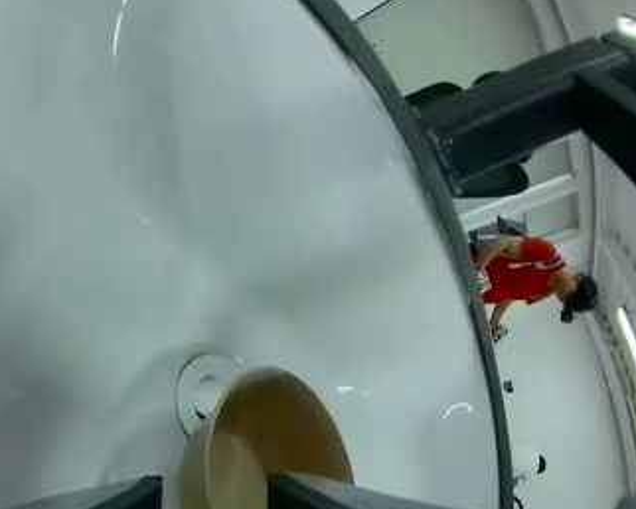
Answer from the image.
> How far apart are the sink drain at pixel column 200, row 389 and pixel column 6, row 474 in real space, point to point? No need to be exact.
0.11 metres.
> Has the sink drain at pixel column 200, row 389 got more than 0.4 metres of space between it and the camera? True or false?
False.
> Can you measure pixel column 238, row 133 to pixel column 287, row 350? No need to be exact.
0.15 metres.
> Give the depth of pixel column 6, row 474 relative to the camera. No need to be exact.
0.05 metres.
> How far from the camera would you say pixel column 463, row 316 is? No need to be exact.
0.25 metres.
> From this vantage point, how far off is pixel column 396, row 387? No need to be exact.
0.25 metres.
> Does pixel column 455, row 146 appear deeper in the image than pixel column 103, row 381? True or false?
True.
> Give me the direct distance from pixel column 455, row 146 to pixel column 463, row 316. No need to be exact.
0.13 metres.
